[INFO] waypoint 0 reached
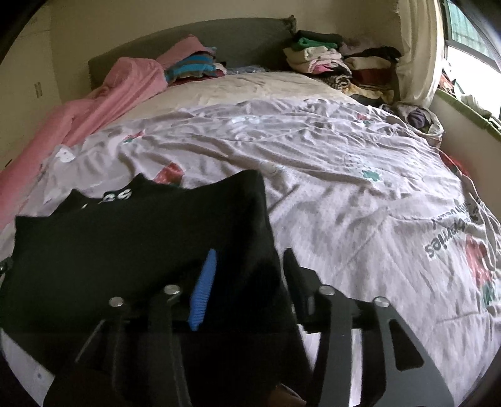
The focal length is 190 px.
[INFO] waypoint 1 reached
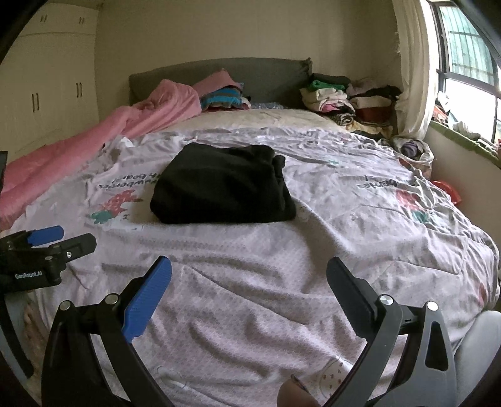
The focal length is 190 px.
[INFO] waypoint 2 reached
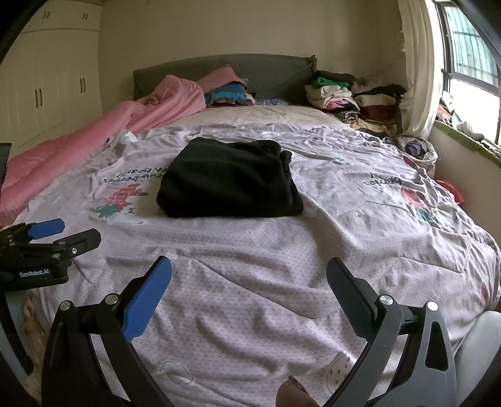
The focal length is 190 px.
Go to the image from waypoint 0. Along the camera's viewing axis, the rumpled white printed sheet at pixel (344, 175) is 8.9 inches out.
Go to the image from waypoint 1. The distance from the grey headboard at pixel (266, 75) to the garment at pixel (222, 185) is 79.7 inches.
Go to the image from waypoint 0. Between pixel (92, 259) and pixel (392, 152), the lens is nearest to pixel (92, 259).
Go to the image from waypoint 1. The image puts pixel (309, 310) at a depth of 5.9 inches.
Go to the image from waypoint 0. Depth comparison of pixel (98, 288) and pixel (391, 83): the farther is pixel (391, 83).
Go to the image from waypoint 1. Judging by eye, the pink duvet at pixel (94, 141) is 23.2 inches from the camera.
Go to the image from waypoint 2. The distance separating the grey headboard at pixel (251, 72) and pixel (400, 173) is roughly 74.7 inches.
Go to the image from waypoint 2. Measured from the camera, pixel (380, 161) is 18.5 inches away.
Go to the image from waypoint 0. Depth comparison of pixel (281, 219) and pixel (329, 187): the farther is pixel (329, 187).
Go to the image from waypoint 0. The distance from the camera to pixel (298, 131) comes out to 13.1 inches.
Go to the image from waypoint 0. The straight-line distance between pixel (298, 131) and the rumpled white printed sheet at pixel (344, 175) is 5.9 inches.
